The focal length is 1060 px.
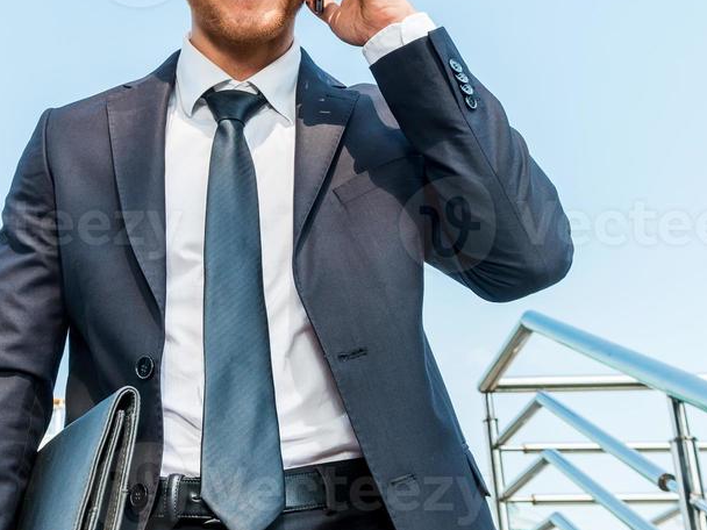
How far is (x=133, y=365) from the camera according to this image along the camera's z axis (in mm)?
1239

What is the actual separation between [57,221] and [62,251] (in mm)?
50

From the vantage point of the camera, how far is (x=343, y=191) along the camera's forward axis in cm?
138

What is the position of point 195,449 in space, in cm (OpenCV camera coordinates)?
(-18, 21, 120)

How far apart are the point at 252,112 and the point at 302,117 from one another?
70mm

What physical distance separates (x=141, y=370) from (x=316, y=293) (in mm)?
229

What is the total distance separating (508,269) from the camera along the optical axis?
4.45 feet

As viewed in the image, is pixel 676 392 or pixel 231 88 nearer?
pixel 231 88

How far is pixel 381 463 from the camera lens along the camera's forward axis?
1.20m

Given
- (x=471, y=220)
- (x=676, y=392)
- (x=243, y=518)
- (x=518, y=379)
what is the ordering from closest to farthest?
1. (x=243, y=518)
2. (x=471, y=220)
3. (x=676, y=392)
4. (x=518, y=379)

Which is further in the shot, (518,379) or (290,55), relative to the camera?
(518,379)

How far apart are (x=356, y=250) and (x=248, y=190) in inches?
6.1

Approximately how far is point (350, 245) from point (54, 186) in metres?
0.41

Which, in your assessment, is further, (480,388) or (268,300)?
(480,388)

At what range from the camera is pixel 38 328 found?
1301 mm

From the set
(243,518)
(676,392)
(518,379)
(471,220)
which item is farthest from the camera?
(518,379)

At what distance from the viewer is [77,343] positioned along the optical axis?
4.35 feet

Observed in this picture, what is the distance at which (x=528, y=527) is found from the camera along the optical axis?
3400 mm

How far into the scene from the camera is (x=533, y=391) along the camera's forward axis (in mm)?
3628

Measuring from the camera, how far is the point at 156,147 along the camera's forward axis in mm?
1399

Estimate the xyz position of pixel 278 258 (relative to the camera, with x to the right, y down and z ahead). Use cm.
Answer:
(-9, -1, 132)

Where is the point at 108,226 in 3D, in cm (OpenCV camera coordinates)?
(-31, -5, 133)

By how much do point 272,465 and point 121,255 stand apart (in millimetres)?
340
